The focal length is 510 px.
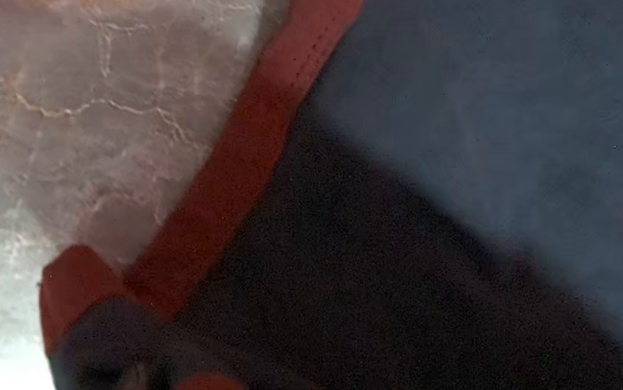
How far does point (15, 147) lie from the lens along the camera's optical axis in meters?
0.119

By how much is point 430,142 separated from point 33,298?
11.8 cm

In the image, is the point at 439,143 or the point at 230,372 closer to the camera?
the point at 230,372

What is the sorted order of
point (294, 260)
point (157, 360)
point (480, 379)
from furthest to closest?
point (480, 379) → point (294, 260) → point (157, 360)

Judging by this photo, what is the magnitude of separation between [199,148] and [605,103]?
4.84 inches

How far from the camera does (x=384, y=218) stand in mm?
161

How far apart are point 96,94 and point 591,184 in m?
0.149

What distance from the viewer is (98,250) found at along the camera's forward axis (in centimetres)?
13.4

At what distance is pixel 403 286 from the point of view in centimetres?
16.6

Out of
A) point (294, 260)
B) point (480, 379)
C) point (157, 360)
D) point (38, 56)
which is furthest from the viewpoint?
point (480, 379)

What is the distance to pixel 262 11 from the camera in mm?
139

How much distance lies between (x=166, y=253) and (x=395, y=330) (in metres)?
0.069

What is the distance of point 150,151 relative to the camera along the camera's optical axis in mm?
134

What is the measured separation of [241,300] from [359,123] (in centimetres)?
5.7

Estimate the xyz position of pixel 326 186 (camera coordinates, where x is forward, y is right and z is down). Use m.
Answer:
(0.153, 0.003, -0.003)

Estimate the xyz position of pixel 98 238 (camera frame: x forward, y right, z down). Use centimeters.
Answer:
(13.3, -5.7, 1.2)

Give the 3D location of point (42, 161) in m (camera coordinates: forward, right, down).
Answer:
(0.123, -0.070, -0.007)

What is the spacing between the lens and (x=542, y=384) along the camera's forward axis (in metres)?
0.189

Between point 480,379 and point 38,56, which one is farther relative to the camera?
point 480,379

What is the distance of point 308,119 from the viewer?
0.485 ft

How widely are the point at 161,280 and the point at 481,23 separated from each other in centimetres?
11.5

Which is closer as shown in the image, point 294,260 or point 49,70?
point 49,70

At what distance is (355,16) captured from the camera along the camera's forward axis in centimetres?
14.6
